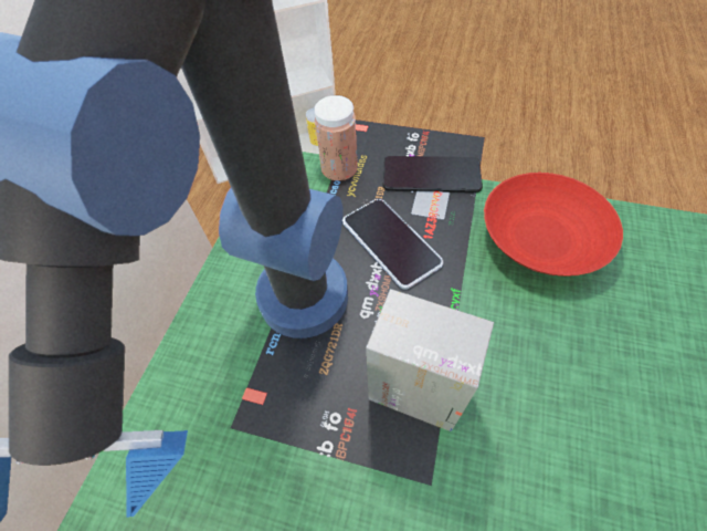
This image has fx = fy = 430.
Out of the jar at <336, 137> and the box at <425, 358>, the one further from the camera is the jar.
From the lens, the surface at <527, 118> is about 193.7 centimetres away.
The depth of the phone at <392, 243> is 63.4 centimetres.
From the viewpoint of this photo, the surface at <277, 488> is 46.9 centimetres away.
